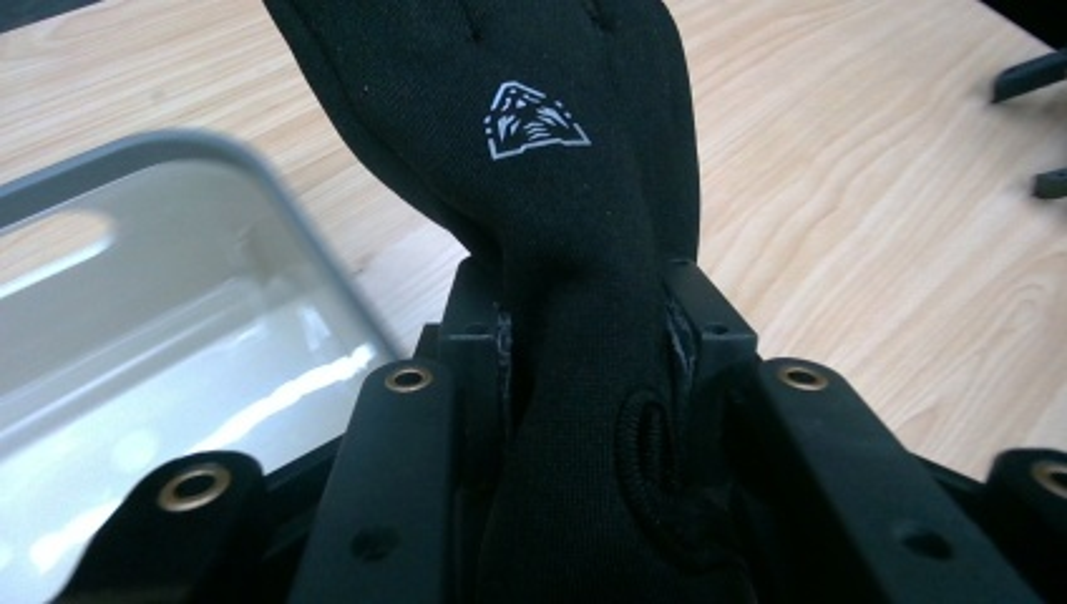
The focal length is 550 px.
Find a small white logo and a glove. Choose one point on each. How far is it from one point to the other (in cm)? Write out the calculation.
Small white logo: at (534, 122), depth ≈ 9.7 cm
Glove: at (580, 227), depth ≈ 9.1 cm
Difference in the image plane ≈ 2.1 cm
Depth difference = 9.7 − 9.1 = 0.6 cm
Distance = √(difference in the image plane² + depth difference²) = √(2.1² + 0.6²) = 2.2 cm
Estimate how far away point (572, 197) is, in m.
0.092
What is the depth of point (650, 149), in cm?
11.0
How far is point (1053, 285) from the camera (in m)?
0.317
